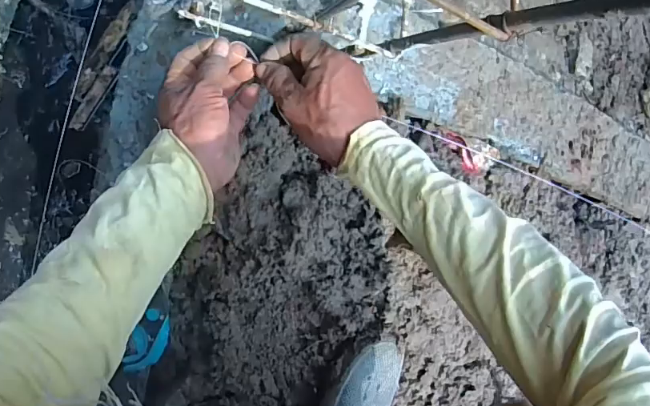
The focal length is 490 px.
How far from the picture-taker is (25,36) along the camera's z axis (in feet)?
2.979

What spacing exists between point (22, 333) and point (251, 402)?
0.357 meters

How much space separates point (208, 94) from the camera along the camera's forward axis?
0.377m

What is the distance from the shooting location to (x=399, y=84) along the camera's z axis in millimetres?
606

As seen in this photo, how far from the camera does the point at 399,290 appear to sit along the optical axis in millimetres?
607

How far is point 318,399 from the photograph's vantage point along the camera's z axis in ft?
1.901

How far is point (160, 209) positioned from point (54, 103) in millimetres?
823

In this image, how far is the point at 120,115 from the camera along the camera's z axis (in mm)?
482

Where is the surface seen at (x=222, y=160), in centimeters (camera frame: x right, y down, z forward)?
(-8.2, -3.4, 38.7)

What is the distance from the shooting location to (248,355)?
1.841 feet

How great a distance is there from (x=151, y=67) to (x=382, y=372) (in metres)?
0.449

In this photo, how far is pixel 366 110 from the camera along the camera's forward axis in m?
0.380

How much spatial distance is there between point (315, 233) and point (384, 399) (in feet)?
0.777

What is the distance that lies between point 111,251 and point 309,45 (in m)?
0.225

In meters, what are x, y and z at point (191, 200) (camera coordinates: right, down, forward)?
(-0.100, -0.002, 0.360)

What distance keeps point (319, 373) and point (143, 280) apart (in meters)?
0.331

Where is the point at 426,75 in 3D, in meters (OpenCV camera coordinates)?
(0.137, -0.163, 0.619)

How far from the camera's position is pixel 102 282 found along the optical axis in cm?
29.6
